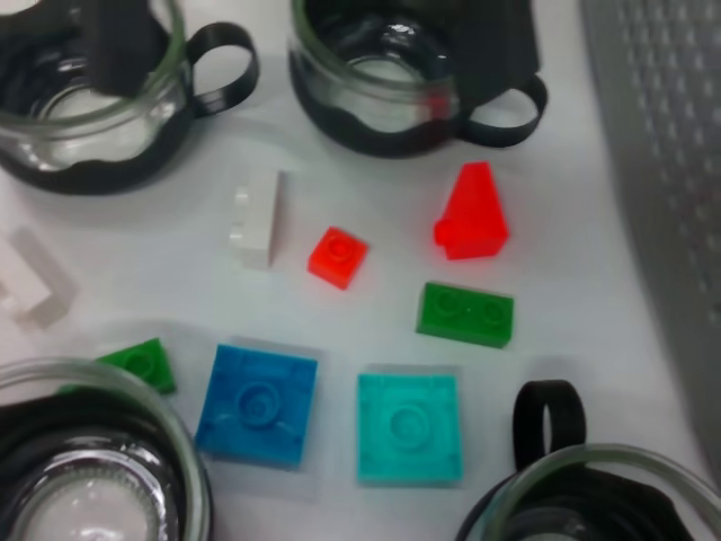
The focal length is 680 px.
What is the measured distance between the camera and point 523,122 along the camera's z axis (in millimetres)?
280

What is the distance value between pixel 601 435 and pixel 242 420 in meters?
0.117

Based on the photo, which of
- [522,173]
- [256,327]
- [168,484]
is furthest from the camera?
[522,173]

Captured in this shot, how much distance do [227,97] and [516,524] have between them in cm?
17.4

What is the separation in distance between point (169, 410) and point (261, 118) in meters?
0.131

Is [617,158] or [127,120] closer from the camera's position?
[127,120]

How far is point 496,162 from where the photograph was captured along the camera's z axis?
0.270m

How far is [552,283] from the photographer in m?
0.250

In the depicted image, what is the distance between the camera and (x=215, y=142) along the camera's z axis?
259mm

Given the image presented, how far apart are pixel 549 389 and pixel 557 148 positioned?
11.6 centimetres

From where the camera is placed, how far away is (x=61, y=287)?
0.745ft

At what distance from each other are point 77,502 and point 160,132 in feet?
0.381

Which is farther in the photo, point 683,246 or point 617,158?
point 617,158

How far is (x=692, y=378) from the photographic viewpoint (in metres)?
0.215

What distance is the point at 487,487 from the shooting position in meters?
0.215

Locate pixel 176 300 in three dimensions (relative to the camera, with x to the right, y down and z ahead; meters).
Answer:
(-0.064, 0.009, 0.230)

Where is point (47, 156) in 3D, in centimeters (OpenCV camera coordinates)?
(-9.8, -3.6, 21.1)

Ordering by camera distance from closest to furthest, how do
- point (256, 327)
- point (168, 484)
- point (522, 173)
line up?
point (168, 484) → point (256, 327) → point (522, 173)

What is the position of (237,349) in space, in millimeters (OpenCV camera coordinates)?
(-41, 24, 214)

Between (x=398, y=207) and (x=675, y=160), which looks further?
(x=398, y=207)

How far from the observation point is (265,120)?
26.6 cm

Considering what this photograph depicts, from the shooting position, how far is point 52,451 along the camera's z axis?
19.2 cm

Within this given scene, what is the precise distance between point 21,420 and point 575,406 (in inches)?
5.96
